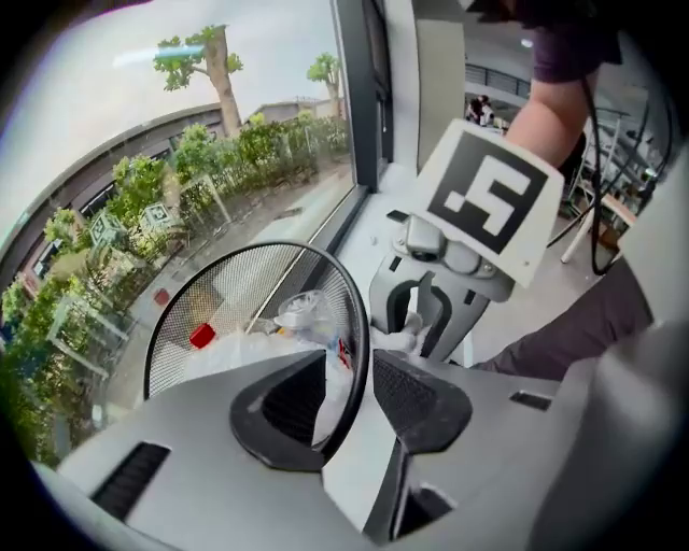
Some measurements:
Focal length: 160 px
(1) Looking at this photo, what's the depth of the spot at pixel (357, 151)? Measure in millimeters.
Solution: 635
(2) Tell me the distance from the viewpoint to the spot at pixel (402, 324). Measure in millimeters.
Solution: 161
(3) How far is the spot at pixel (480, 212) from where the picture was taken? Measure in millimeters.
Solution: 67
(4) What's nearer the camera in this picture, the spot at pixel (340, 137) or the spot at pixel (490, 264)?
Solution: spot at pixel (490, 264)
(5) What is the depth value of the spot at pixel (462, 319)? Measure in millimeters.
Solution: 110
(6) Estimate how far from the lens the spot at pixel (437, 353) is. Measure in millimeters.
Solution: 122
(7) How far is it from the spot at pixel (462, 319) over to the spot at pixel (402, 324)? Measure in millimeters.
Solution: 63
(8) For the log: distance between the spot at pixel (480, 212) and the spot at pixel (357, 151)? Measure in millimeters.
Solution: 775
